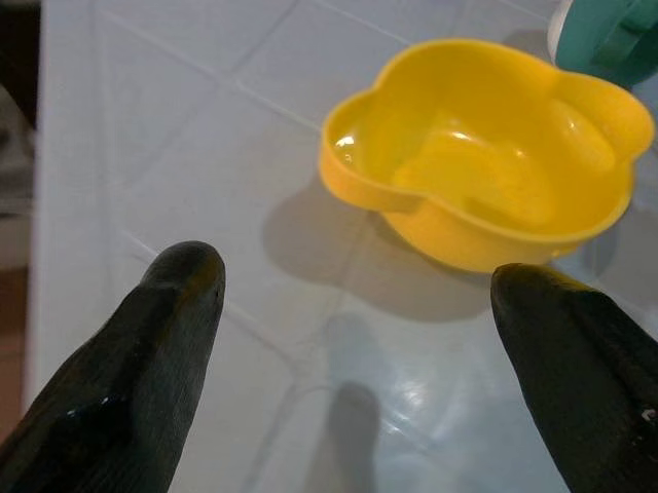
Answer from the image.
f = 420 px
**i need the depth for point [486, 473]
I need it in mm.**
Point [486, 473] is at a depth of 160 millimeters.

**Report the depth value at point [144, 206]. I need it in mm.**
Relative to the camera, point [144, 206] sits at a depth of 196 millimeters.

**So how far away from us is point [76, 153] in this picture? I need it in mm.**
The scene depth at point [76, 153] is 207 millimeters.

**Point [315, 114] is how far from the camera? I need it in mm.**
Seen from the camera, point [315, 114] lies at a depth of 245 millimeters.

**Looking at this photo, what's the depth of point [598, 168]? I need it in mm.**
The camera sees point [598, 168] at a depth of 198 millimeters.

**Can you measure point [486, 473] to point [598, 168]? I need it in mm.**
The 3D distance between point [486, 473] and point [598, 168] comes to 147 millimeters.

